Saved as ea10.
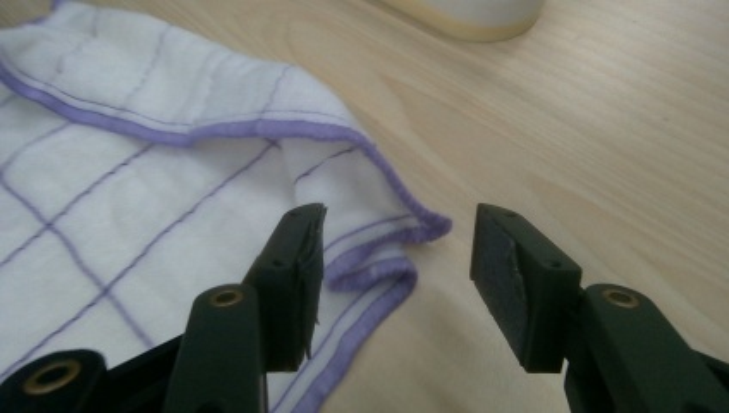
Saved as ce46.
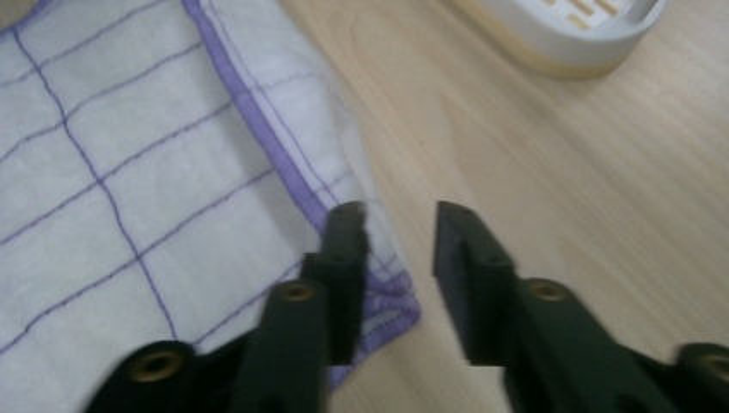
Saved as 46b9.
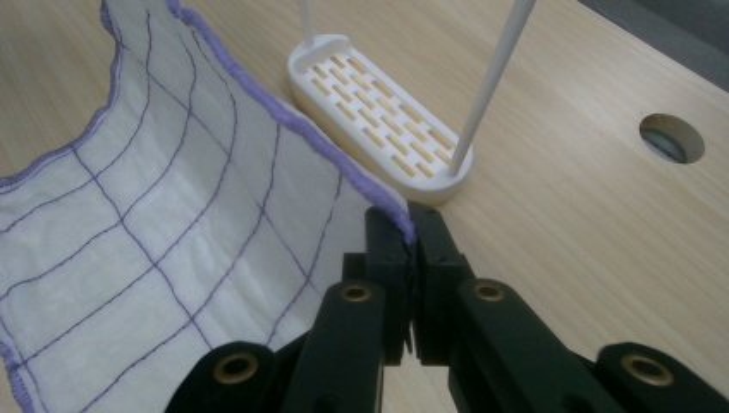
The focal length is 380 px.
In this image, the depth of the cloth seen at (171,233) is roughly 24.6 centimetres.
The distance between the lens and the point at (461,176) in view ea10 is 15.9 centimetres.
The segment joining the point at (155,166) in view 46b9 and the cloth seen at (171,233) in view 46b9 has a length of 5.7 centimetres.
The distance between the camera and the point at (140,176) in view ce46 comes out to 17.4 centimetres.
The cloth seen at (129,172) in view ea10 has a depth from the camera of 17.1 centimetres.
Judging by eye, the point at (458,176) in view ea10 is 15.9 centimetres from the camera.
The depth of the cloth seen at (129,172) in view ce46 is 17.5 centimetres.
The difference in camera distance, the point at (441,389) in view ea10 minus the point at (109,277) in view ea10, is -2.5 centimetres.
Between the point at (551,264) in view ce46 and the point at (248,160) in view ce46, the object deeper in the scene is the point at (248,160) in view ce46.
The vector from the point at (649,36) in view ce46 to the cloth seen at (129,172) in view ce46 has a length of 26.3 centimetres.
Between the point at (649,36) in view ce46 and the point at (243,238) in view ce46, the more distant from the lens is the point at (649,36) in view ce46.
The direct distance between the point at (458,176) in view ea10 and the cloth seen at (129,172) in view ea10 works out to 14.8 centimetres.
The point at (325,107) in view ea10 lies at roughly 12.5 centimetres from the camera.
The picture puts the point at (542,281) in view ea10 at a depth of 7.0 centimetres.
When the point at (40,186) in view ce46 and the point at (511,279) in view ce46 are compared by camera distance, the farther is the point at (40,186) in view ce46.
